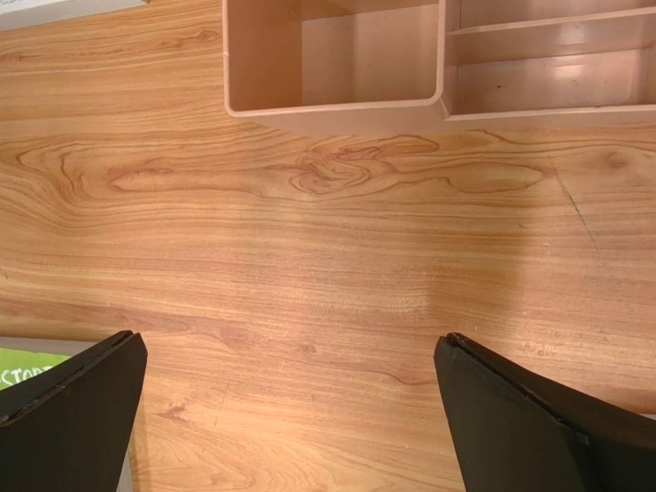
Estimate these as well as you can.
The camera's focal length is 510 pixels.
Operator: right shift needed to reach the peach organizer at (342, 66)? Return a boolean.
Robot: true
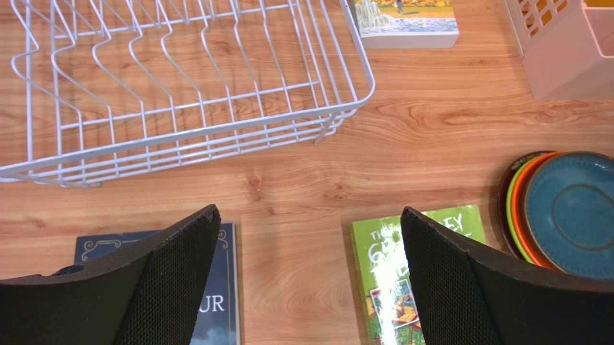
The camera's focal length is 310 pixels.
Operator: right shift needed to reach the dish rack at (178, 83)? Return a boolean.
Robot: false
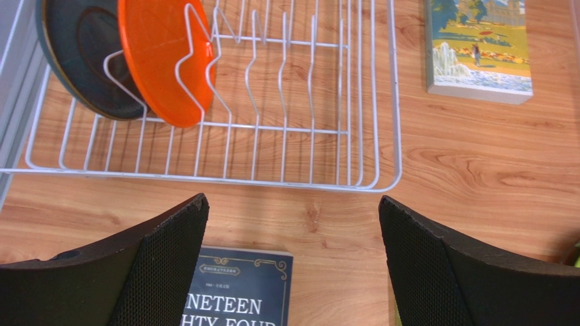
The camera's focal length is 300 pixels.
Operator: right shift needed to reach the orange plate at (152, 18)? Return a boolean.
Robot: false
